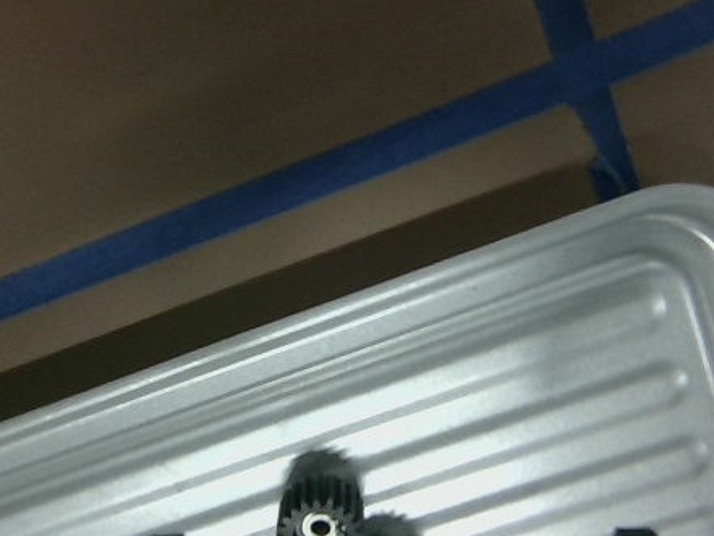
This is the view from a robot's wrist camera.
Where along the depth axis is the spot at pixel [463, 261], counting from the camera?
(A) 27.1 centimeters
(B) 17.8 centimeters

(B)

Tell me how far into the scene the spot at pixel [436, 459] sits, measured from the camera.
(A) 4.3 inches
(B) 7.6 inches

(B)

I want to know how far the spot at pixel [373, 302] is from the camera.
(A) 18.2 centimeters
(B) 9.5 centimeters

(A)

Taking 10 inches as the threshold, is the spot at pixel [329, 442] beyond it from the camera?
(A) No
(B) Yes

(A)

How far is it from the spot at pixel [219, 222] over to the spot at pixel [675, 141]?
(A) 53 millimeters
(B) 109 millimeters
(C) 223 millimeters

(B)

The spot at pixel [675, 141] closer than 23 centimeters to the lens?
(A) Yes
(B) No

(A)

